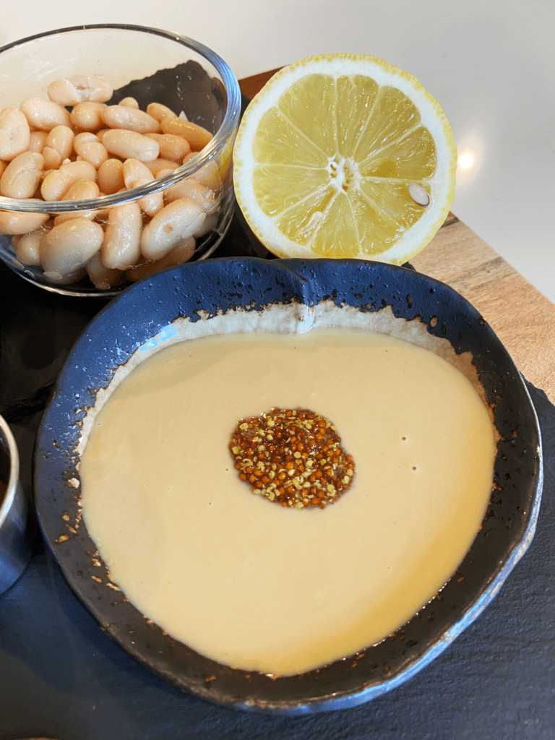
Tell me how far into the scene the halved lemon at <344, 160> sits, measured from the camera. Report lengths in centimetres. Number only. 27.8
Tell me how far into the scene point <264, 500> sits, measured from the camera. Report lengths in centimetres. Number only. 23.9
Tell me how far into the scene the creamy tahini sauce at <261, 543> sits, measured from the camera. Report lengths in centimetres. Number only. 23.4
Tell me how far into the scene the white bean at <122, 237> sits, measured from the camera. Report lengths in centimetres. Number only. 25.1
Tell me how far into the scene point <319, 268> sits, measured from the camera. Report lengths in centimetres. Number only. 26.2
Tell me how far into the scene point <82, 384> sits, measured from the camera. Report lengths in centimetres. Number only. 24.9
